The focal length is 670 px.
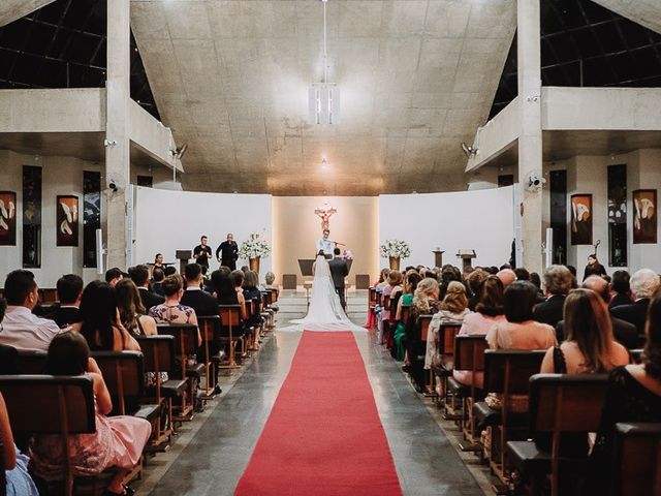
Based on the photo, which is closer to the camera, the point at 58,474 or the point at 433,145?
the point at 58,474

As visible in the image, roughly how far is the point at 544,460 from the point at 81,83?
15.6 m

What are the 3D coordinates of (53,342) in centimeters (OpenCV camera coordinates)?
(-123, 42, 297)

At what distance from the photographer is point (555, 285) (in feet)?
17.0

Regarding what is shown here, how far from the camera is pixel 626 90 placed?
13.8 m

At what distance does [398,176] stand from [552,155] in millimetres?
4482

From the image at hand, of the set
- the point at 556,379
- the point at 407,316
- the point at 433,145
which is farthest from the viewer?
the point at 433,145

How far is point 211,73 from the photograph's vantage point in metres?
16.3

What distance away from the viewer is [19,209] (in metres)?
16.7

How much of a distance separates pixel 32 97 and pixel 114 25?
232 cm

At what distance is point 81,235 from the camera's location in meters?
17.8

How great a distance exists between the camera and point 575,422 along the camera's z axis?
2963 millimetres

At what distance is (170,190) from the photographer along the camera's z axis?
59.9 feet

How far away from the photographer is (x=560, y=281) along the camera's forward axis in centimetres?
516

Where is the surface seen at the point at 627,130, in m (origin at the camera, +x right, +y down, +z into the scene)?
(6.19, -2.45, 13.90)

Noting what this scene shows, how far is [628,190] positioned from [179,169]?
39.7 feet

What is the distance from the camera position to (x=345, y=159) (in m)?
19.2

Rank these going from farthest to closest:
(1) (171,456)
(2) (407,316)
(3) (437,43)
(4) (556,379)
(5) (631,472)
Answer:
(3) (437,43)
(2) (407,316)
(1) (171,456)
(4) (556,379)
(5) (631,472)

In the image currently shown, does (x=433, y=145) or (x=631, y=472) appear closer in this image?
(x=631, y=472)

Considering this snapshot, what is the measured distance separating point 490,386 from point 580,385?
0.92 m

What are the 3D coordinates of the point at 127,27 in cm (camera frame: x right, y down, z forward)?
(-418, -454, 1373)

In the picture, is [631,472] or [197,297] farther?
[197,297]

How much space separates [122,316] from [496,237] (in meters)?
14.2
